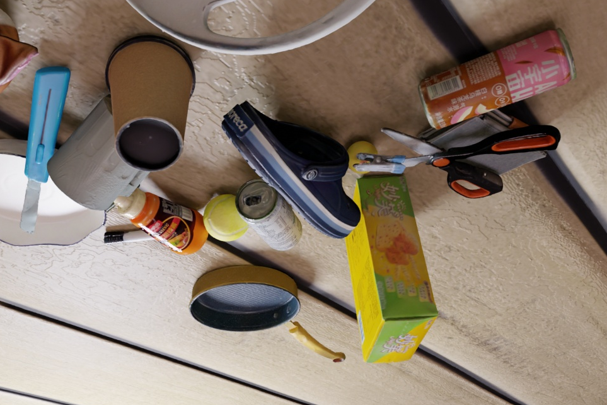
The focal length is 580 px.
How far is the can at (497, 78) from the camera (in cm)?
60.8
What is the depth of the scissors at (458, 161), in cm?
67.5
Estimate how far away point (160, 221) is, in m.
0.749
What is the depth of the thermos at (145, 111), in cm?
56.8
